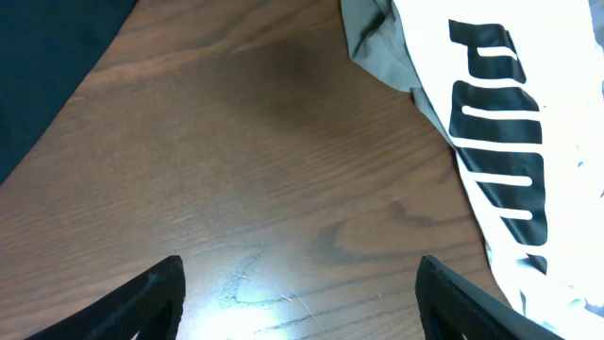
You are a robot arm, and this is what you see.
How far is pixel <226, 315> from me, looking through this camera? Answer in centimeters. about 27.1 centimeters
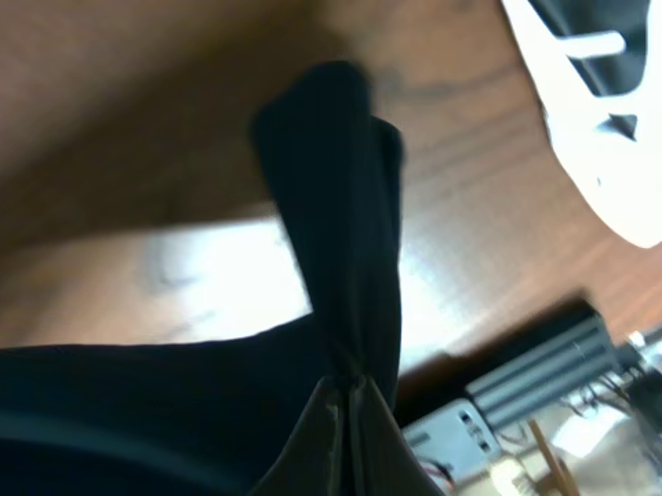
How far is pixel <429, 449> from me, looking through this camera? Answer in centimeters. about 30.9 centimeters
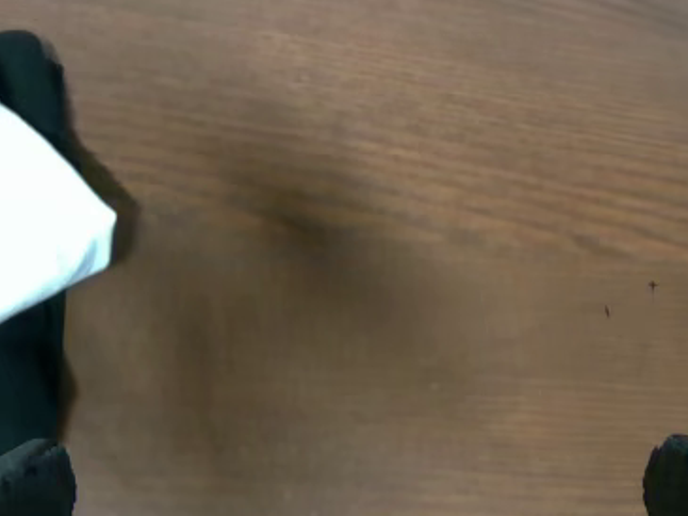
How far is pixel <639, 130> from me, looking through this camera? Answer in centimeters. about 40.9 centimeters
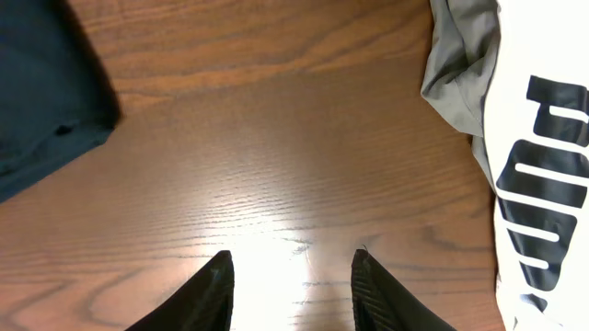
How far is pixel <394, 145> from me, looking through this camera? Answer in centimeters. about 30.6 centimeters
